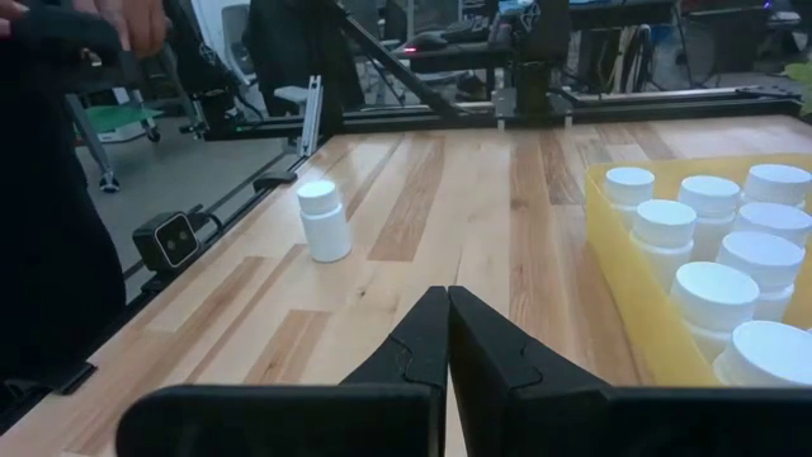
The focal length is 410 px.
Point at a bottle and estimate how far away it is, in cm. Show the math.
Location: (325, 224)
Opposite edges: (314, 181), (334, 260)
Span in pixels = sqrt((334 - 314)**2 + (260 - 181)**2) = 81 px
Physical span ~ 7.7 cm
Depth = focal length * physical span / span in pixels = 410 * 7.7 / 81 = 39.0 cm
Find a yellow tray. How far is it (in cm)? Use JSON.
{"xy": [661, 338], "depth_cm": 22.2}
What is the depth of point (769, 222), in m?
0.25
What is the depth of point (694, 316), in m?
0.21
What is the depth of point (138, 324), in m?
0.35
